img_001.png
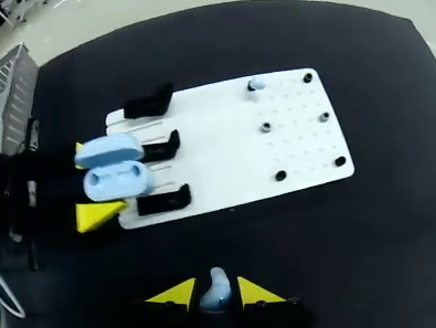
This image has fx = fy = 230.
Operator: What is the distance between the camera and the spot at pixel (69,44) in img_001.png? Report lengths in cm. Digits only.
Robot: 35.0
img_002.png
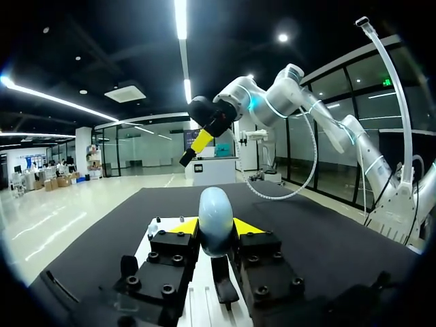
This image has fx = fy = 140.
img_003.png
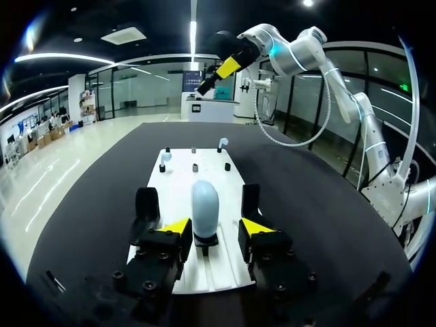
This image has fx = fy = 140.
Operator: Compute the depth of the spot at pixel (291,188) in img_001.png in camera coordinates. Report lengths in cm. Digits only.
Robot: 25.8
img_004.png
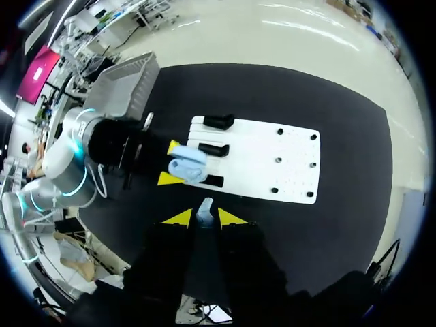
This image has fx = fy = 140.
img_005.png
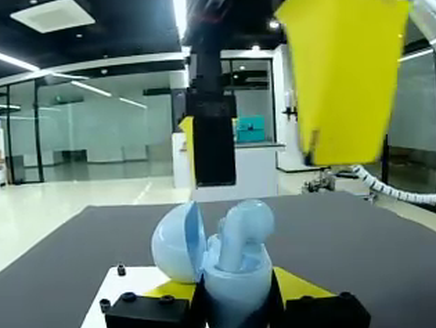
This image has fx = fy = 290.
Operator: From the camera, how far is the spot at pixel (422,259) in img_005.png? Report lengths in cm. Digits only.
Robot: 29.4
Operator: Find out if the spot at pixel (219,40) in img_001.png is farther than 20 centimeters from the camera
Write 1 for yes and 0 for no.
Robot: 1
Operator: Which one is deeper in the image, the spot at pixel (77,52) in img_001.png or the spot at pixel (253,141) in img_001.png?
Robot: spot at pixel (77,52) in img_001.png
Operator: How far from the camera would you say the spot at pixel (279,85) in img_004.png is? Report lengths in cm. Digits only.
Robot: 29.8
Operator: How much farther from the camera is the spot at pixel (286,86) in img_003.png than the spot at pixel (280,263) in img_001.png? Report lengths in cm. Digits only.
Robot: 272.8
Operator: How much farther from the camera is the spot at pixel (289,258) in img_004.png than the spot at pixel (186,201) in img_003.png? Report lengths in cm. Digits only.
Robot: 4.1
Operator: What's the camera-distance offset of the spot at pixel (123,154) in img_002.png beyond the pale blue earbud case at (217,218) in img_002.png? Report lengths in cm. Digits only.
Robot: 439.8
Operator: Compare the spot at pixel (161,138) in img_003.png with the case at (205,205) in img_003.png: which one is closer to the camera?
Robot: case at (205,205) in img_003.png
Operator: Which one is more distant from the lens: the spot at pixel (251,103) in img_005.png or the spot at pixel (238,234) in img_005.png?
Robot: spot at pixel (251,103) in img_005.png
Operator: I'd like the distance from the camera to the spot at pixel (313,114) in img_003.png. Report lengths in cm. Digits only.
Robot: 229.5
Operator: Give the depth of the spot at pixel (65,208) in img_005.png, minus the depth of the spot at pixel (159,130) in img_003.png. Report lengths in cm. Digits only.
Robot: 267.2
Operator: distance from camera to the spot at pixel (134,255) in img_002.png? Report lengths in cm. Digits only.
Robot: 18.5
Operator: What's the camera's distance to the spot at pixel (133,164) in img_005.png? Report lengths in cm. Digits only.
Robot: 471.5
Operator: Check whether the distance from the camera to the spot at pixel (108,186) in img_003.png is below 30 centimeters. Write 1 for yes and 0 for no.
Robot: 1
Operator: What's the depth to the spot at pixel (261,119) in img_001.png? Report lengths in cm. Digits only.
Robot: 28.0
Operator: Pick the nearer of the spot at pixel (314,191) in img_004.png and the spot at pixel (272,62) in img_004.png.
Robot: spot at pixel (314,191) in img_004.png
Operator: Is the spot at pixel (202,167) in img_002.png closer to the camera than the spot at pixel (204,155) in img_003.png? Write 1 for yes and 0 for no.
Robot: 0
